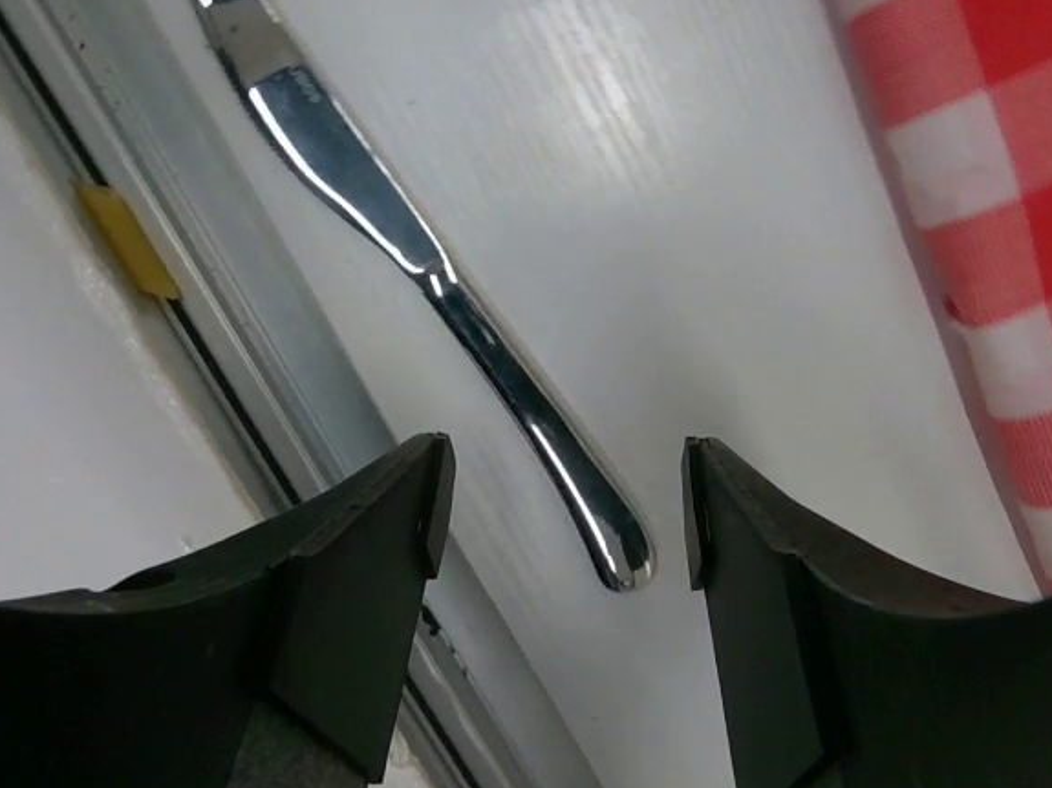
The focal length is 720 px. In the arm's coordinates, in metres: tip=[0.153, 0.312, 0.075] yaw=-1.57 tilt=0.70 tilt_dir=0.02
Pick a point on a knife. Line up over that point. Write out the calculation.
Knife: pixel (286, 99)
Spot straight below the gripper: (577, 391)
Gap right in the picture: about -0.078 m
Gap up in the picture: about 0.081 m
Picture right, in the arm's axes = (cos(yaw), sin(yaw)) = (cos(-1.57), sin(-1.57)) = (0.001, -1.000)
Picture up, in the arm's axes = (-sin(yaw), cos(yaw)) = (1.000, 0.001)
Move = gap right * picture right + gap up * picture up = -0.078 * (0.001, -1.000) + 0.081 * (1.000, 0.001) = (0.081, 0.078) m
Goal = tip + move = (0.153, 0.312) + (0.081, 0.078) = (0.234, 0.390) m
Distance to move = sqrt(0.081^2 + 0.078^2) = 0.112 m
Lined up already (within 0.02 m)? 0.112 >= 0.02, so no
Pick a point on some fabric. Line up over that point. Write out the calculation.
Fabric: pixel (1005, 44)
Spot straight below the gripper: (577, 391)
Gap right in the picture: about 0.105 m
Gap up in the picture: about 0.090 m
Picture right, in the arm's axes = (cos(yaw), sin(yaw)) = (cos(-1.57), sin(-1.57)) = (0.001, -1.000)
Picture up, in the arm's axes = (-sin(yaw), cos(yaw)) = (1.000, 0.001)
Move = gap right * picture right + gap up * picture up = 0.105 * (0.001, -1.000) + 0.090 * (1.000, 0.001) = (0.090, -0.105) m
Goal = tip + move = (0.153, 0.312) + (0.090, -0.105) = (0.243, 0.207) m
Distance to move = sqrt(0.090^2 + (-0.105)^2) = 0.138 m
Lined up already (within 0.02 m)? 0.138 >= 0.02, so no
